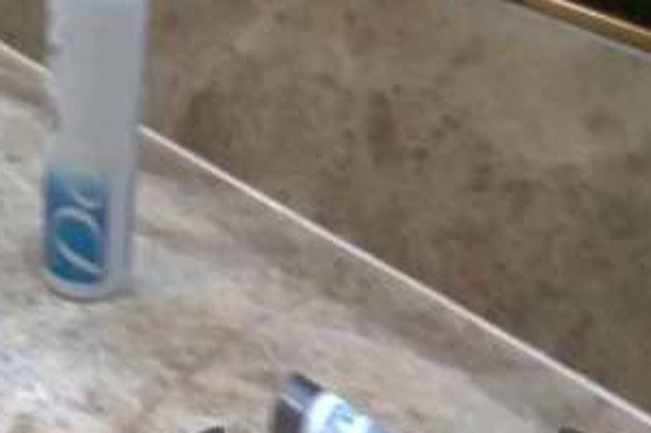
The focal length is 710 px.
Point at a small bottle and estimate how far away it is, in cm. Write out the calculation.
Pixel: (91, 76)
Endpoints: (50, 72), (143, 75)
Size in the image = sqrt((143 - 50)^2 + (75 - 72)^2) = 93 px
Physical size: about 3.6 cm
Distance from the camera = focal length * physical size / size in the image = 710 * 3.6 / 93 = 27.5 cm
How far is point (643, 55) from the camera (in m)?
0.314
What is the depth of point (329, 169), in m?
0.407
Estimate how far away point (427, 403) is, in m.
0.310
